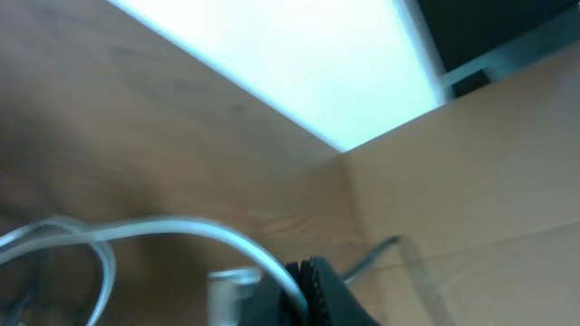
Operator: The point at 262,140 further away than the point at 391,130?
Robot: nope
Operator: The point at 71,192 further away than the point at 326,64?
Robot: nope
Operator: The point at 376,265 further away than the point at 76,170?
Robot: yep
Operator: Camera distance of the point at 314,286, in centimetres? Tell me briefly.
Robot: Somewhere near 8 cm.
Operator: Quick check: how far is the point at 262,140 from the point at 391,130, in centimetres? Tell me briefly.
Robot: 40 cm
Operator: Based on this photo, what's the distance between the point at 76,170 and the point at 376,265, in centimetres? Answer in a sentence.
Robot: That's roughly 69 cm.
